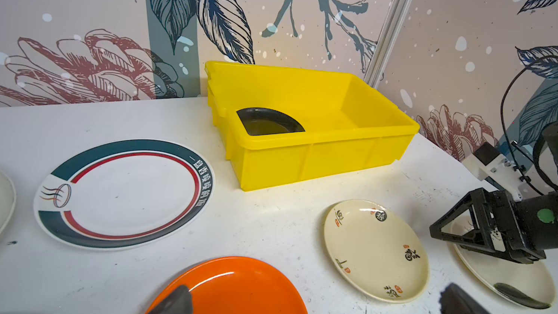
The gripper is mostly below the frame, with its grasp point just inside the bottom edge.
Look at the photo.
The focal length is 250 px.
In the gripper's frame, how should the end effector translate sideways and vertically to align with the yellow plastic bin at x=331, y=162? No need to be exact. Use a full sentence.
To center the yellow plastic bin at x=331, y=162 on the tool axis, the gripper moves 0.03 metres to the right and 0.12 metres down.
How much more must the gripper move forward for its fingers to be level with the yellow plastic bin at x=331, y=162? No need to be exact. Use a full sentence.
Measured along the approach axis, the fingertips are short of the yellow plastic bin at x=331, y=162 by 0.32 metres.
